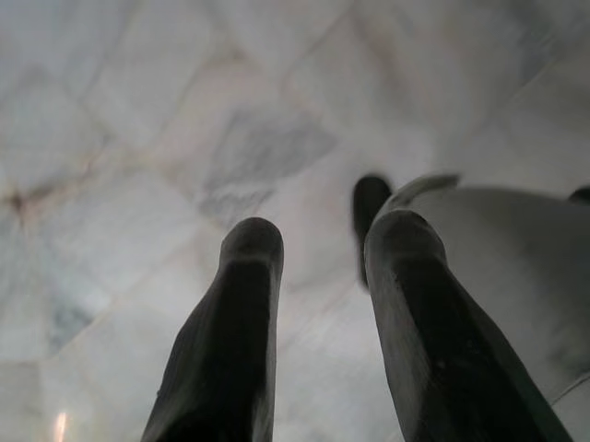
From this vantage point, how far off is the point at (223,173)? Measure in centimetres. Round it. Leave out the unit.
62
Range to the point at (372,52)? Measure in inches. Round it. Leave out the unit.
22
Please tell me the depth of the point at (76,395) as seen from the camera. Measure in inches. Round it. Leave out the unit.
28
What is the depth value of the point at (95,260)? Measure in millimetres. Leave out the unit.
665
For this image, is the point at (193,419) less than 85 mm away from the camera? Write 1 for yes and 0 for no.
1
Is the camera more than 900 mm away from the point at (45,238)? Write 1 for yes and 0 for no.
0
